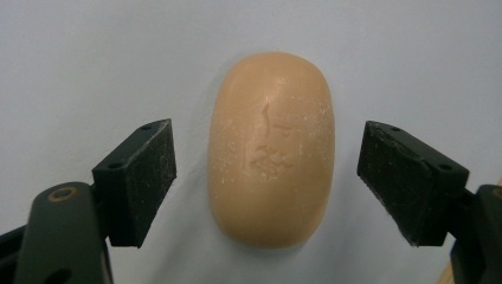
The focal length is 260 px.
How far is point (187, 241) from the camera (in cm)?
13.2
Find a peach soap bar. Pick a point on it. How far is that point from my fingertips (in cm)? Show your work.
Where the fingertips would meet: pixel (262, 131), depth: about 10.8 cm
Peach soap bar: pixel (271, 147), depth: about 11.1 cm
Ahead = object depth - fingertip depth = 11.1 - 10.8 = 0.3 cm
Right of the fingertips: about 0.4 cm
Down from the fingertips: about 0.7 cm
Distance = sqrt(ahead^2 + right^2 + down^2) = sqrt(0.3^2 + 0.4^2 + 0.7^2) = 0.9 cm
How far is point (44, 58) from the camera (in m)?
0.143
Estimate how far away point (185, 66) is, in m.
0.143
